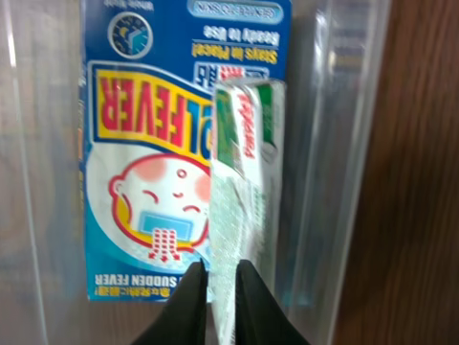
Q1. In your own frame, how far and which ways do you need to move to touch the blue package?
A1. 3 centimeters left, 6 centimeters up, 9 centimeters forward

